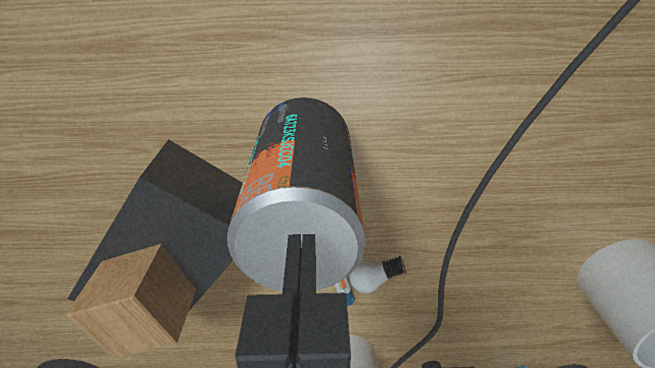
Is the camera closer to the cube @ (134, 303) than to the can @ (299, 195)?
Options: Yes | No
=> No
Is the camera closer to the box @ (175, 218) than to the bulb @ (376, 273)?
Options: Yes | No
=> Yes
Is the camera closer to point (518, 199) than to point (379, 340)?
Options: No | Yes
=> Yes
